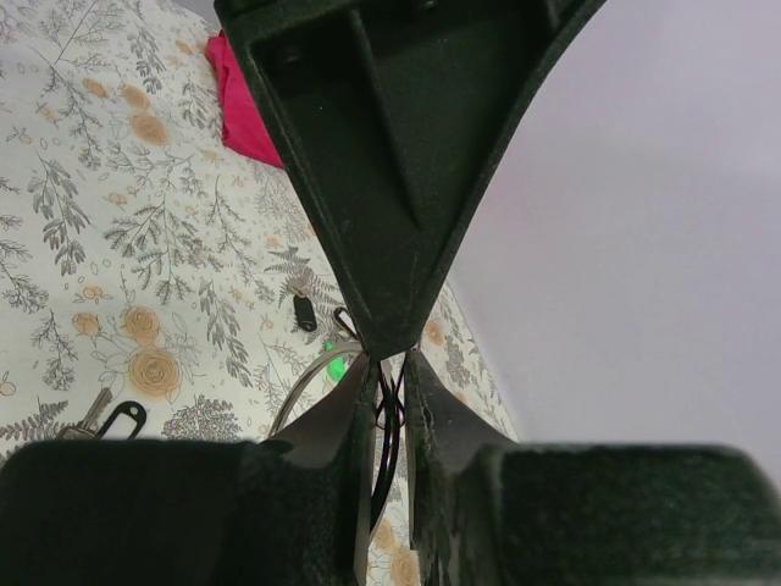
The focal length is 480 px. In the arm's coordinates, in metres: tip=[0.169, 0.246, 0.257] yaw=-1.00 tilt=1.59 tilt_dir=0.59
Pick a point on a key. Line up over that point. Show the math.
Key: pixel (82, 430)
Where the gripper would land: (97, 529)
Offset right in the picture ≈ -0.031 m
Offset up in the picture ≈ 0.053 m
Picture right, in the arm's axes = (cos(yaw), sin(yaw)) = (cos(-1.00), sin(-1.00)) = (0.540, -0.841)
Picture up, in the arm's axes = (-sin(yaw), cos(yaw)) = (0.841, 0.540)
Move = offset right × picture right + offset up × picture up = -0.031 × (0.540, -0.841) + 0.053 × (0.841, 0.540) = (0.028, 0.055) m
Goal = tip + move = (0.169, 0.246) + (0.028, 0.055) = (0.197, 0.301) m
Distance to move = √(0.028² + 0.055²) = 0.062 m
Lined up before moving (within 0.02 m)? 0.062 ≥ 0.02, so no
